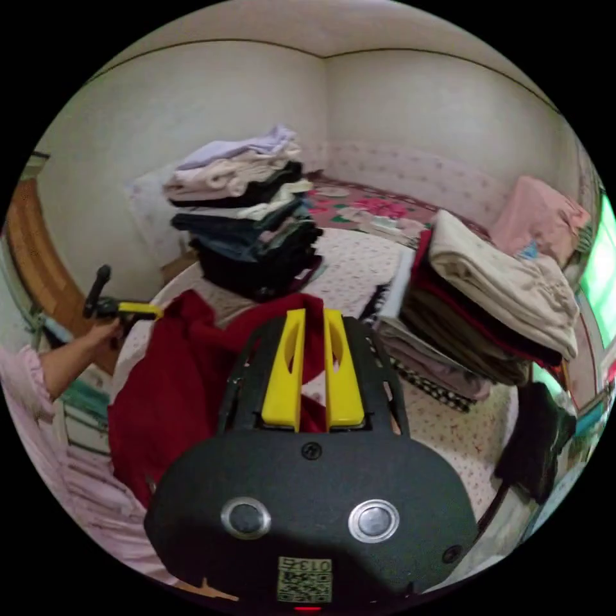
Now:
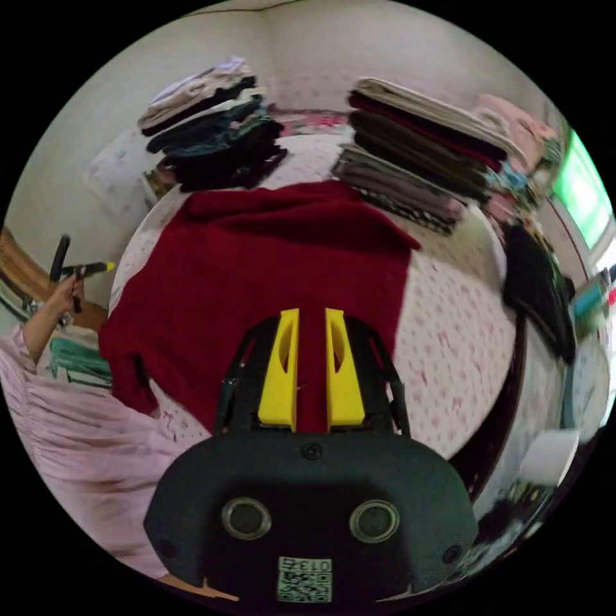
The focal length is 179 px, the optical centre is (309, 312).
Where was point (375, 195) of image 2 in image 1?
[403, 367]
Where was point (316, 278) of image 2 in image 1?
hidden
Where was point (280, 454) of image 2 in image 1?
on the gripper
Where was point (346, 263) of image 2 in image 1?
hidden
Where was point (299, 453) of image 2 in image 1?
on the gripper
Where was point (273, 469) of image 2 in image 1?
on the gripper
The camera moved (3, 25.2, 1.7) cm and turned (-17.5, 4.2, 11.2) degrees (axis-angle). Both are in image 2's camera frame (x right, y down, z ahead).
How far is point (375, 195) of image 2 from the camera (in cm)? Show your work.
In image 1: (403, 367)
Lens distortion: too large to triangulate
Depth by eye ≈ 36.4 cm
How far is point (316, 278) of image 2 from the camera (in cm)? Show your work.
In image 1: hidden, so can't triangulate
Depth by eye ≈ 30.1 cm
